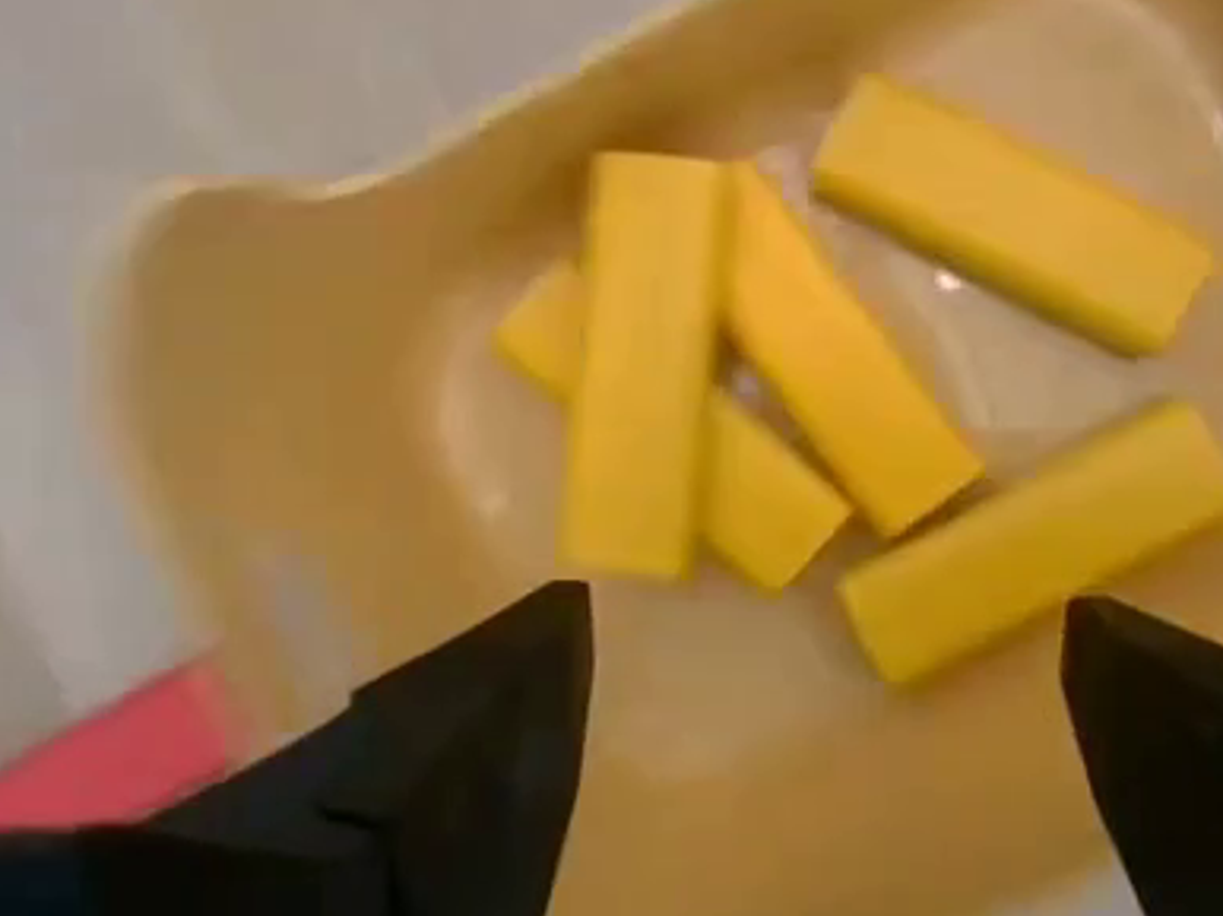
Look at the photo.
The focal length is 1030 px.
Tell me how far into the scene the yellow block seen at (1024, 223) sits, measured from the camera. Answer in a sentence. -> The estimated depth of the yellow block seen at (1024, 223) from the camera is 19.0 cm.
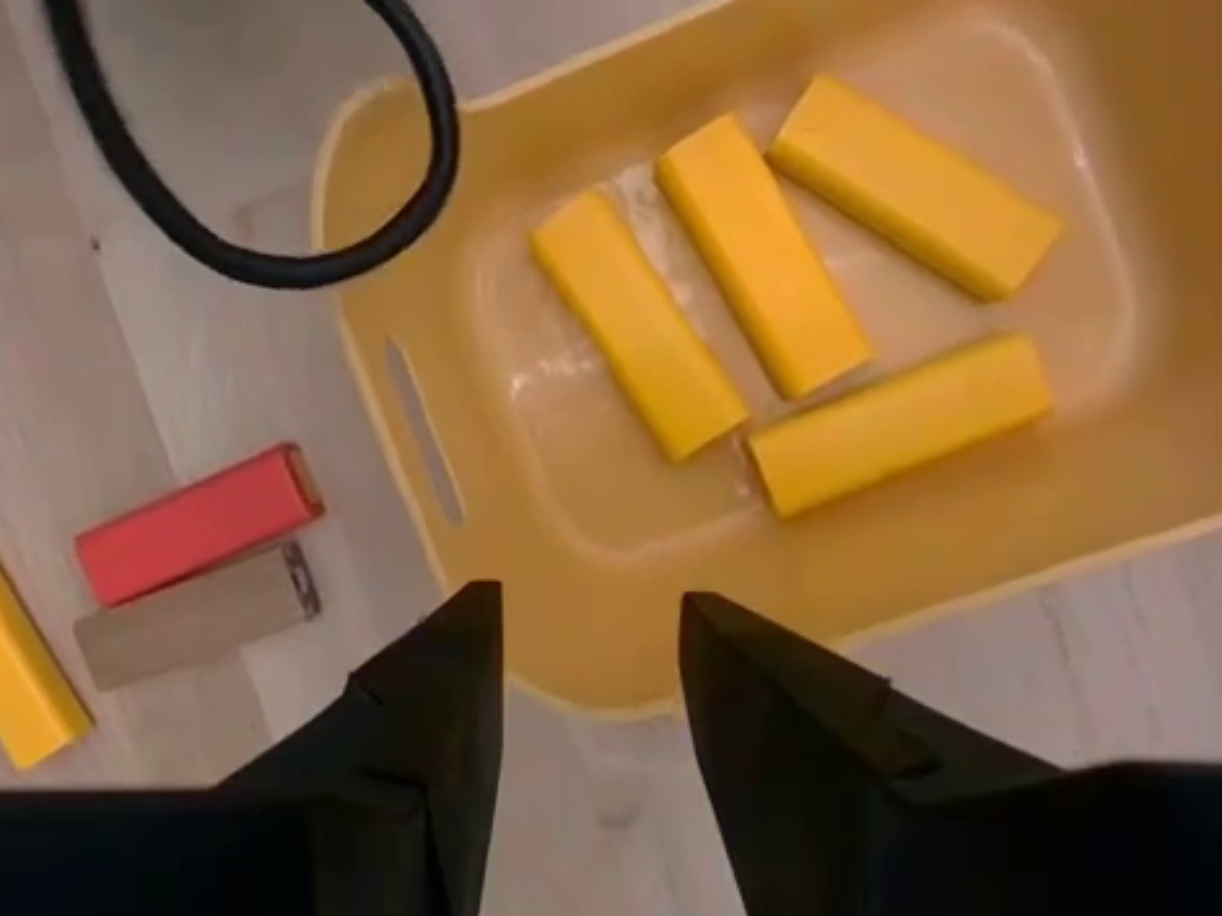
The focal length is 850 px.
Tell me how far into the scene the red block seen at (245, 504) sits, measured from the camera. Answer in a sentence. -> The estimated depth of the red block seen at (245, 504) from the camera is 25.3 cm.
